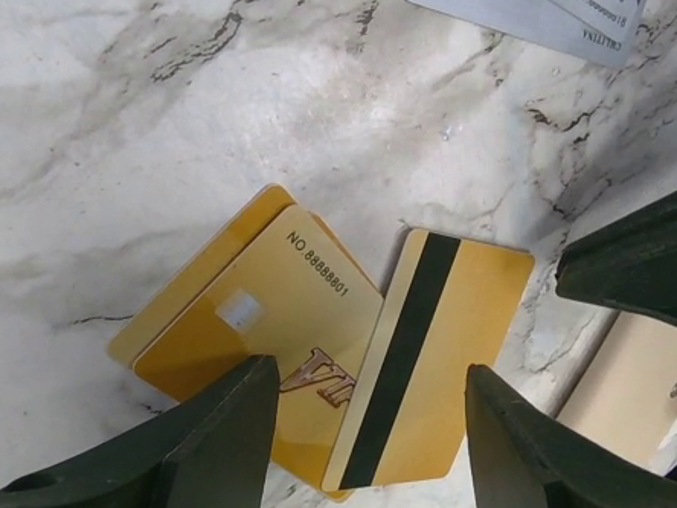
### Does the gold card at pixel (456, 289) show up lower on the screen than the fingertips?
no

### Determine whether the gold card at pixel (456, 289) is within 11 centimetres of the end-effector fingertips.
yes

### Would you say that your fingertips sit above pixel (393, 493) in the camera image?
yes

